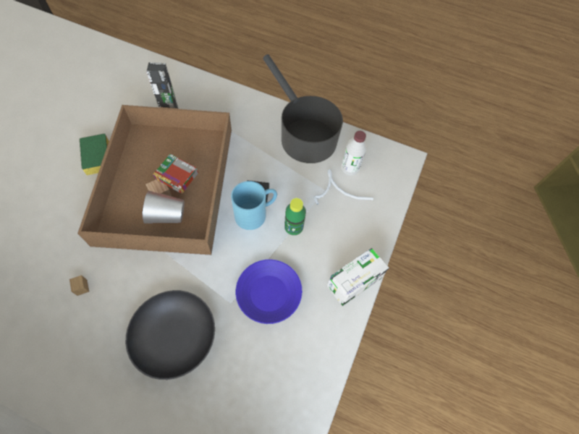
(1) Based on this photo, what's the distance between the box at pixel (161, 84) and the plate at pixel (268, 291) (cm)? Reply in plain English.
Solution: A string stretched from the box at pixel (161, 84) to the plate at pixel (268, 291) would measure 63.0 centimetres.
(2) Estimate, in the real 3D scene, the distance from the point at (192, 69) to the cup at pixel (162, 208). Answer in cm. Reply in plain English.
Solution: The point at (192, 69) and the cup at pixel (162, 208) are 57.2 centimetres apart.
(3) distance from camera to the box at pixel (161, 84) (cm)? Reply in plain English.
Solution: The box at pixel (161, 84) sits 107.7 centimetres from the camera.
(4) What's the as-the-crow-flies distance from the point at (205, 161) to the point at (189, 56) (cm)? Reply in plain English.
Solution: The vector from the point at (205, 161) to the point at (189, 56) has a length of 154.7 centimetres.
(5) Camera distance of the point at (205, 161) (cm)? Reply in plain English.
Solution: The camera's distance to the point at (205, 161) comes out to 111.0 centimetres.
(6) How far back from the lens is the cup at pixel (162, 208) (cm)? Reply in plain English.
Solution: The distance from the camera to the cup at pixel (162, 208) is 94.1 centimetres.
